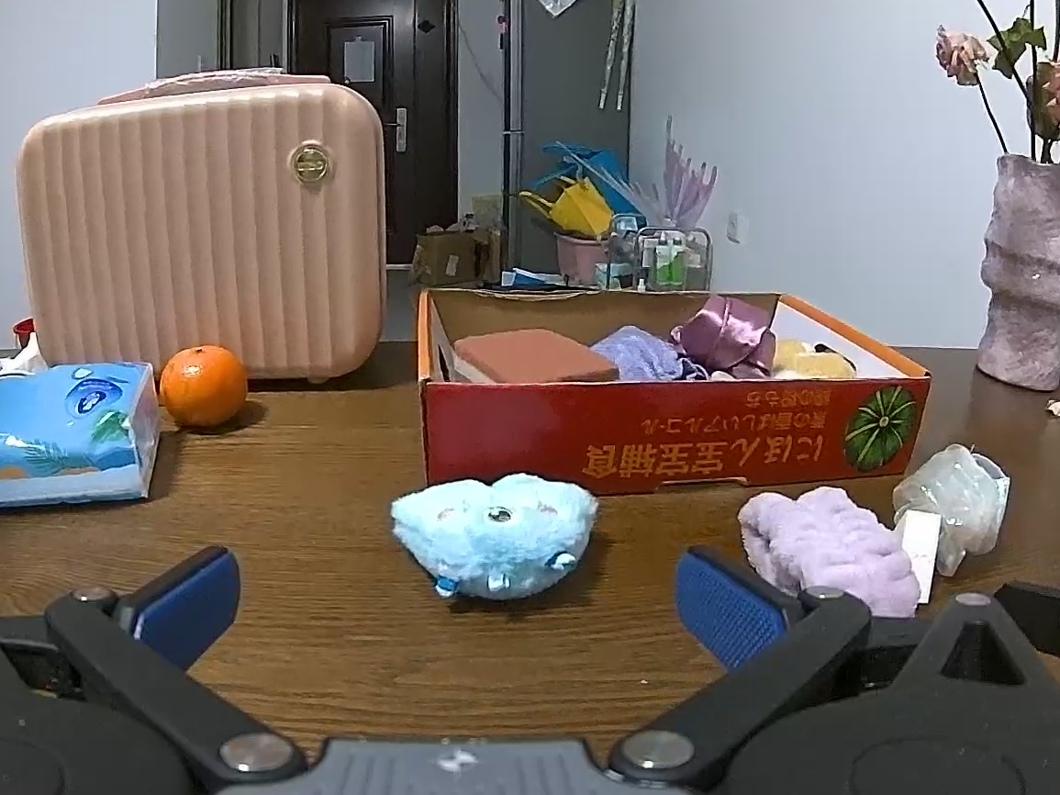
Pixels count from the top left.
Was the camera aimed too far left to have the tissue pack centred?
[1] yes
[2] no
2
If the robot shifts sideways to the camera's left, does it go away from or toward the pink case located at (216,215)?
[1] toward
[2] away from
1
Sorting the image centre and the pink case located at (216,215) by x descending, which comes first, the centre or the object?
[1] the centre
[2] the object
1
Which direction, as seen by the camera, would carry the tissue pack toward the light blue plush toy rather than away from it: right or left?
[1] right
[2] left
1
